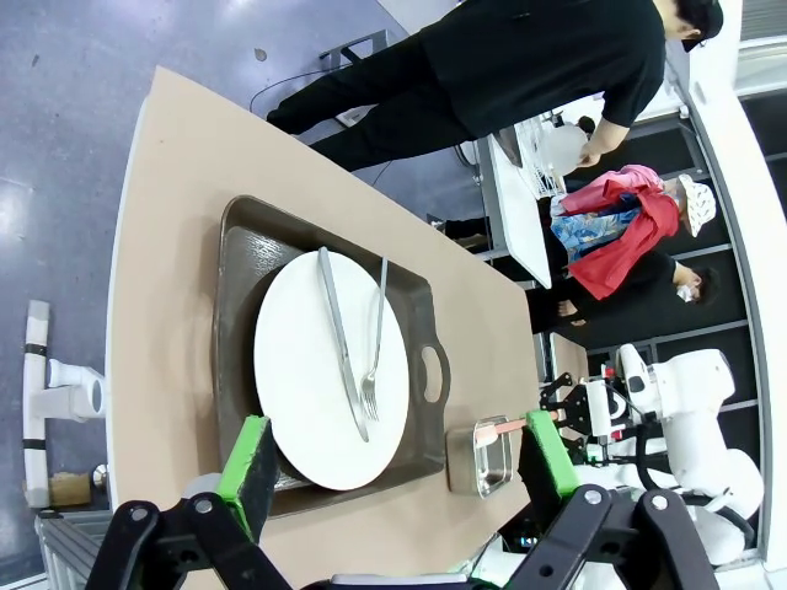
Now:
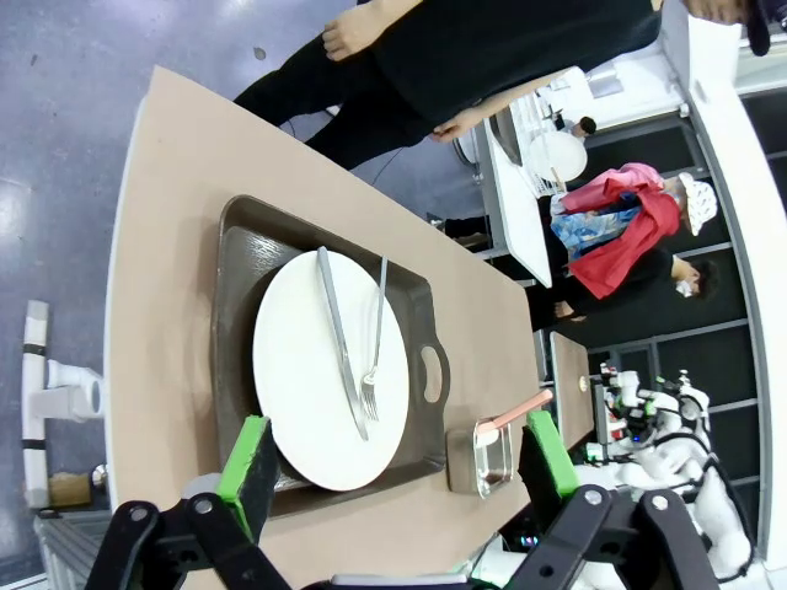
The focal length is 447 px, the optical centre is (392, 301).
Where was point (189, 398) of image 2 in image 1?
[191, 398]
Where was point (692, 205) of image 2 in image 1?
[692, 207]
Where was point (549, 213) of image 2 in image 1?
[549, 214]
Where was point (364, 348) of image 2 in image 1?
[365, 348]
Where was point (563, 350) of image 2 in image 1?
[563, 352]
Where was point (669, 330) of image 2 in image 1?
[669, 331]
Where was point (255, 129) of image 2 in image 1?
[257, 131]
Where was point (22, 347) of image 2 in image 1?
[24, 347]
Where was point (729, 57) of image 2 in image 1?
[729, 58]
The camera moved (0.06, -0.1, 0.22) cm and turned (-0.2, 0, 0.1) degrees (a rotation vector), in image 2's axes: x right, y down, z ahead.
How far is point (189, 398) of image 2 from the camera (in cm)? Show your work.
Match in image 1: (191, 398)
Lens distortion: too large to triangulate
Estimated depth ≈ 33.1 cm
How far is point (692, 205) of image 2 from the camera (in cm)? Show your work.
Match in image 1: (692, 207)
Lens distortion: too large to triangulate
Estimated depth ≈ 166.5 cm
